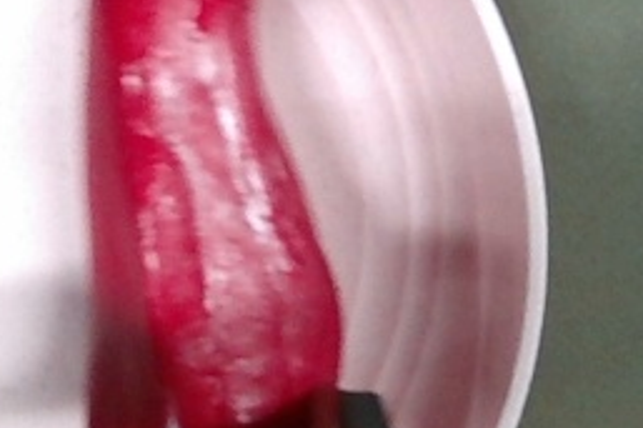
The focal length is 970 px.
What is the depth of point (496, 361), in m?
0.163
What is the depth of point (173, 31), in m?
0.146
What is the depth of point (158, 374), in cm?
14.9
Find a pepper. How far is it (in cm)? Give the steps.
Position in the image: (216, 309)
Opposite edges: (94, 266), (331, 278)
Size in the image = √((331 - 94)² + (278 - 266)²) = 237 px
Actual size ≈ 3.8 cm
Distance from the camera = focal length × actual size / size in the image = 970 × 3.8 / 237 = 15.6 cm
